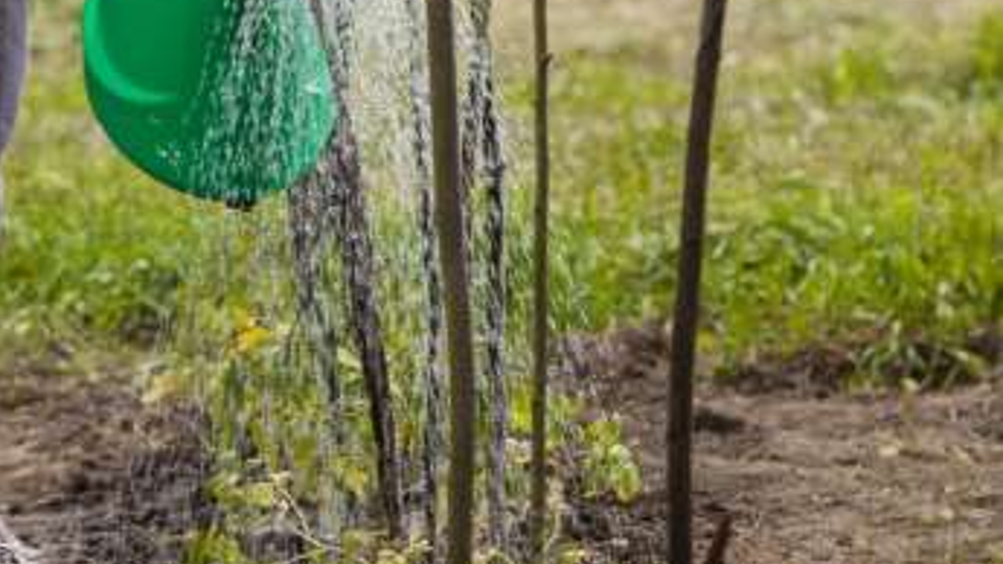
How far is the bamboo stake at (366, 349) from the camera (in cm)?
571.9
